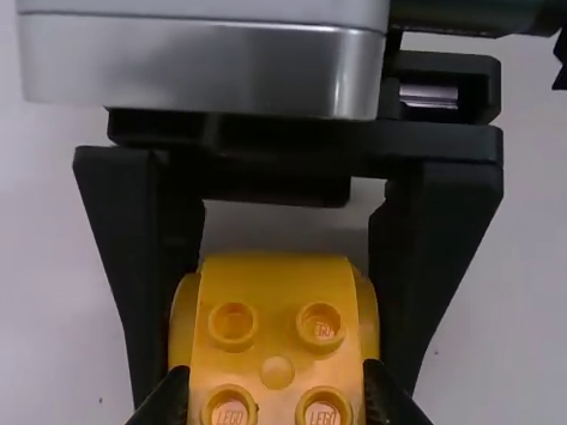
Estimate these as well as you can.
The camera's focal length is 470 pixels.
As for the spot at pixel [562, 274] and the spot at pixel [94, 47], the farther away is the spot at pixel [562, 274].
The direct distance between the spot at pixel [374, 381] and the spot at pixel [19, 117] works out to 216 mm.
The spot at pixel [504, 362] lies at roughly 151 mm from the camera.
